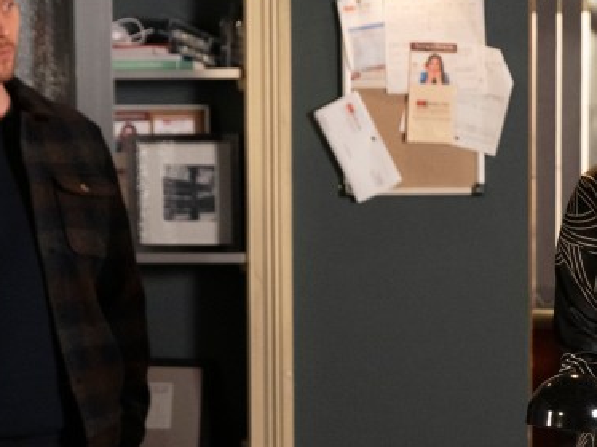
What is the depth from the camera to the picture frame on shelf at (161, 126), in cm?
419.1
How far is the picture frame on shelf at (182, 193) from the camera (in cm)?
406.2
